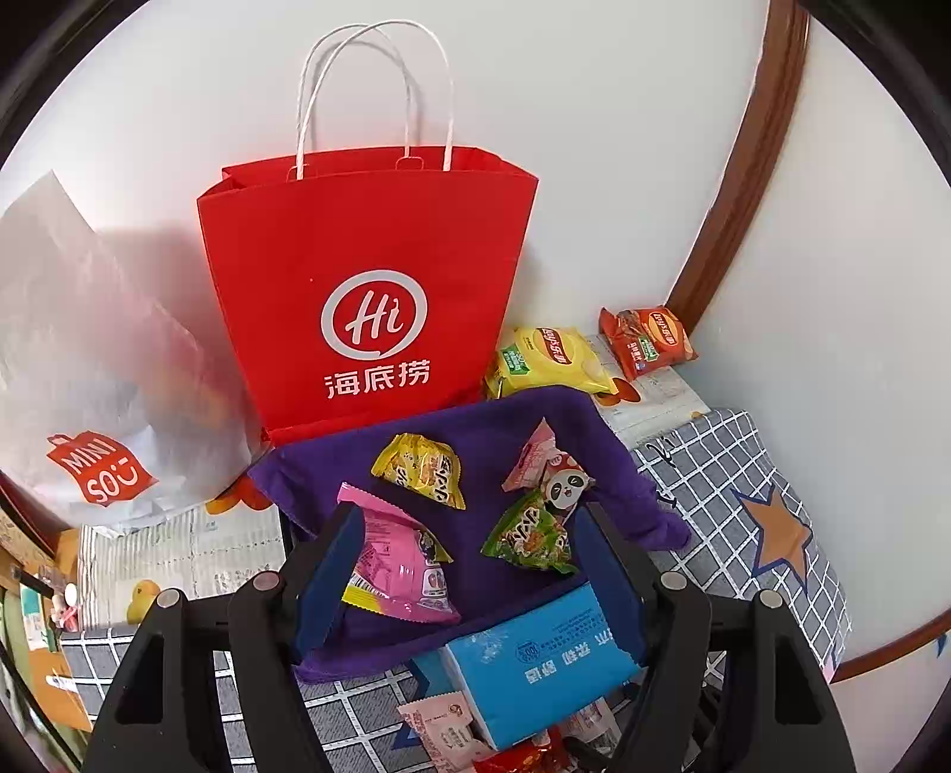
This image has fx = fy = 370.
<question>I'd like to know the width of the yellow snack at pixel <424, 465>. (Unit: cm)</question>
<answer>4.7 centimetres</answer>
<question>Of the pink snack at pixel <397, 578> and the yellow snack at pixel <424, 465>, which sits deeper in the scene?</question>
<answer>The yellow snack</answer>
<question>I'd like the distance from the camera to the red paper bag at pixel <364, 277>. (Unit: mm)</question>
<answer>238 millimetres</answer>
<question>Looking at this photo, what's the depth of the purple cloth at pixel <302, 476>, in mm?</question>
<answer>313 millimetres</answer>
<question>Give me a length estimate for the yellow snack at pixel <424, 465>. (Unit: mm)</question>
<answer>75 millimetres</answer>
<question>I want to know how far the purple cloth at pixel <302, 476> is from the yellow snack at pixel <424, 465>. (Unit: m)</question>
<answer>0.117 metres</answer>
